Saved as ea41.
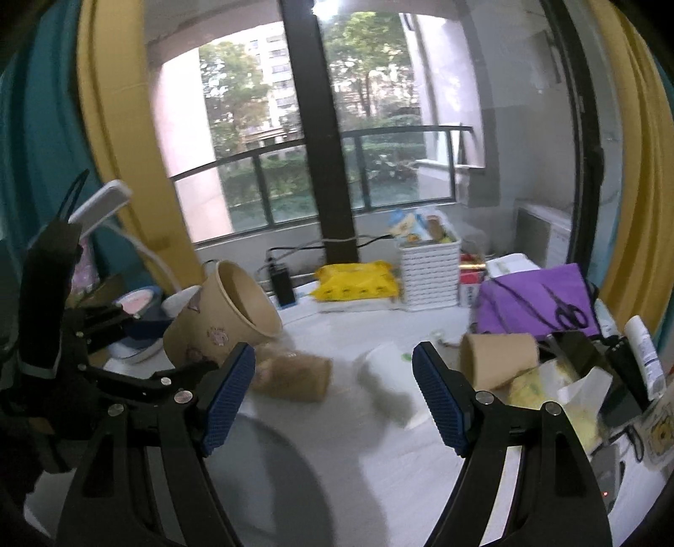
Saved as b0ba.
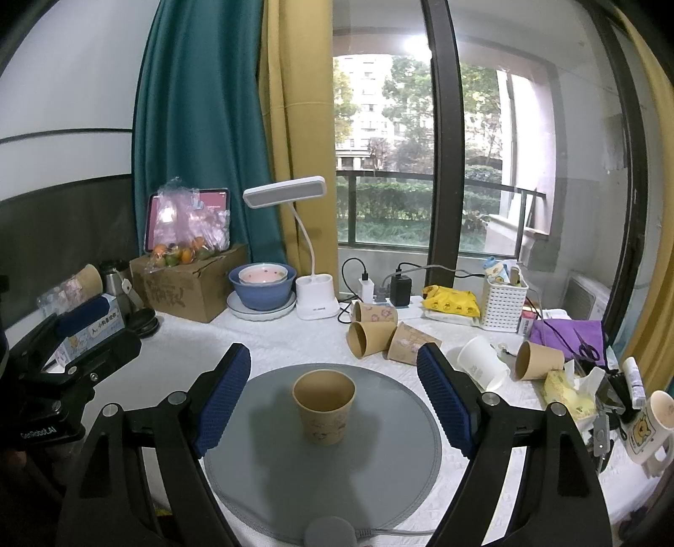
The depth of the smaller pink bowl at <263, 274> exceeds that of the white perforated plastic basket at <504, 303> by 0.178 m.
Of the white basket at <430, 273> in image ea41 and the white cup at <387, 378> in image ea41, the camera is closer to the white cup.
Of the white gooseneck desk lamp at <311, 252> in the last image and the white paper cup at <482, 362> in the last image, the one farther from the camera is the white gooseneck desk lamp.
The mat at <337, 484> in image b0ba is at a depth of 0.225 m.
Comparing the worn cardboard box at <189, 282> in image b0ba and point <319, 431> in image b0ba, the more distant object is the worn cardboard box at <189, 282> in image b0ba.
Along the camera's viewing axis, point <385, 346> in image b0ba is 0.462 m out.
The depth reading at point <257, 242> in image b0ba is 0.672 m.
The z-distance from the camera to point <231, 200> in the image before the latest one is 0.539 m.
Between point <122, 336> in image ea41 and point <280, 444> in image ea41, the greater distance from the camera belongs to point <280, 444> in image ea41.
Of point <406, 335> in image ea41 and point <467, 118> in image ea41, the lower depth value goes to point <406, 335> in image ea41.
